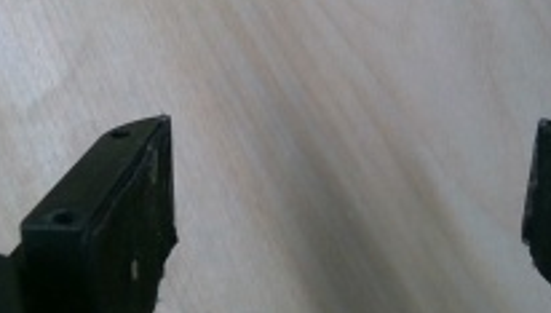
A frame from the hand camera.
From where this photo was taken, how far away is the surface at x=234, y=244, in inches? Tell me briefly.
6 inches or so.
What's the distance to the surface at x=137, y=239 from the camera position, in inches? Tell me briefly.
Roughly 3 inches.
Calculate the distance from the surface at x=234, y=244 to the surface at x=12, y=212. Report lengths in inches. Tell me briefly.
Roughly 2 inches in a straight line.
